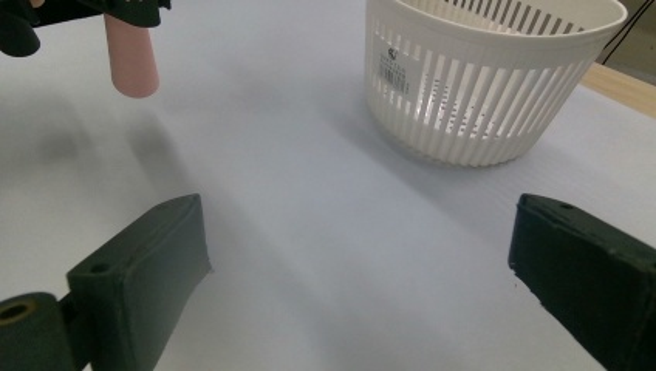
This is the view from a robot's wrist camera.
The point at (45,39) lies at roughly 38.3 cm from the camera.
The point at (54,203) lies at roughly 22.4 cm from the camera.
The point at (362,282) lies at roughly 18.6 cm from the camera.
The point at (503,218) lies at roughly 21.3 cm from the camera.
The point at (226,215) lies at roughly 21.7 cm from the camera.
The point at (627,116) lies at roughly 28.0 cm from the camera.
